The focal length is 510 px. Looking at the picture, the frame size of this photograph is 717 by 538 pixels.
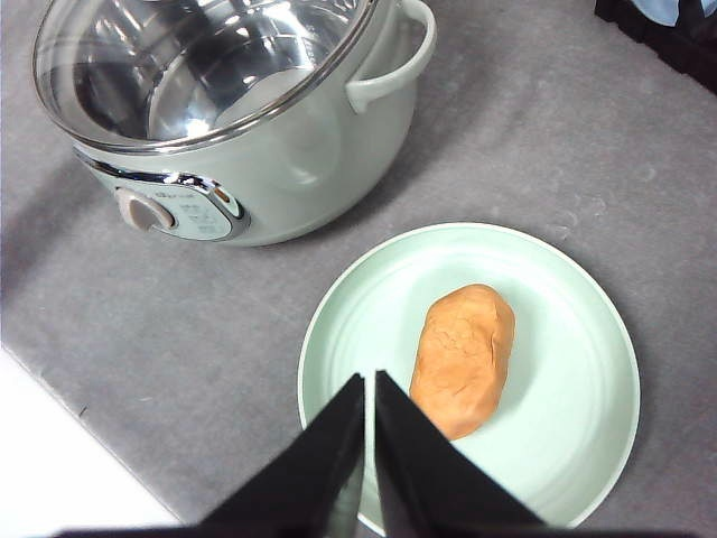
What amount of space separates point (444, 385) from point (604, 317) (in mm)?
110

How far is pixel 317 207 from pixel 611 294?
20.2 centimetres

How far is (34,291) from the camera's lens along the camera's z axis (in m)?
0.436

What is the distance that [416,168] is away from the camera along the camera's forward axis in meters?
0.402

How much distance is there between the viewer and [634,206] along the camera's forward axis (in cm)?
35.0

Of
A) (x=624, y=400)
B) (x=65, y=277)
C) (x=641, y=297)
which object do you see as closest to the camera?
(x=624, y=400)

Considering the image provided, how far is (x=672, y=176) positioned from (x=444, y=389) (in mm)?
228

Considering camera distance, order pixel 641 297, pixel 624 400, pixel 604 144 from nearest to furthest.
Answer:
pixel 624 400
pixel 641 297
pixel 604 144

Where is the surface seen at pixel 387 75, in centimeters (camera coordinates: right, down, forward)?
(1.0, -10.7, 28.2)

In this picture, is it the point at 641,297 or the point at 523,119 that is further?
the point at 523,119

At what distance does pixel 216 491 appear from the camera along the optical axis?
0.333 meters

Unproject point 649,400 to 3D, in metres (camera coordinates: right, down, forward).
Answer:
(0.165, 0.078, 0.300)

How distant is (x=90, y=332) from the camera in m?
0.406

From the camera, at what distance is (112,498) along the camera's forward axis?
34.7 cm

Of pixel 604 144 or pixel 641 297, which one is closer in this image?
pixel 641 297

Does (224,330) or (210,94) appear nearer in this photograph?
(224,330)

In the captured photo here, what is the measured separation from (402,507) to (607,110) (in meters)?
0.386

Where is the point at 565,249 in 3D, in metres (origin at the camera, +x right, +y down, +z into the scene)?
(0.135, -0.013, 0.349)

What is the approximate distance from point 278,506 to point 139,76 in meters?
0.431

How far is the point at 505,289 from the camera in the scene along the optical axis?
0.341 meters

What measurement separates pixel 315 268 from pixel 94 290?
0.191 metres

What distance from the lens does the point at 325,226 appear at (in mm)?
398

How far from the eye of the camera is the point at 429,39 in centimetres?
28.5
